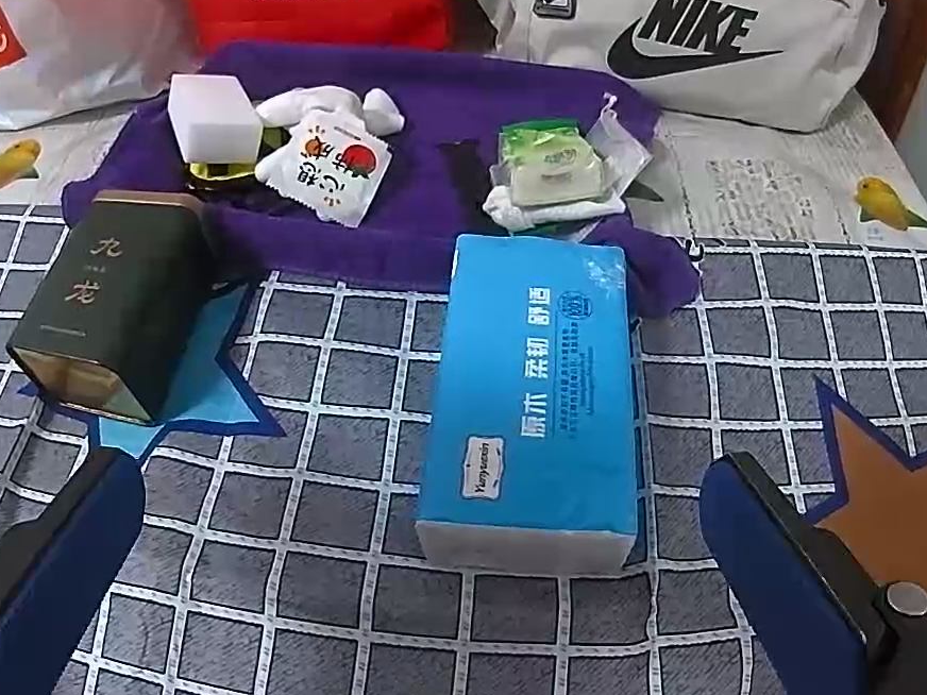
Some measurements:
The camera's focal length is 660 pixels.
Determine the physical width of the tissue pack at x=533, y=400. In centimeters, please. I'd put it at 8.7cm.
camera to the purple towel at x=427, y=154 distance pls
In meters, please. Maybe 0.463m.
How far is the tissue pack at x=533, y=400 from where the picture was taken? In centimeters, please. It's 26.5cm away.
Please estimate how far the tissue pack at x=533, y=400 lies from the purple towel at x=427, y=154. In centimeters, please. Straight line: 24.3cm.
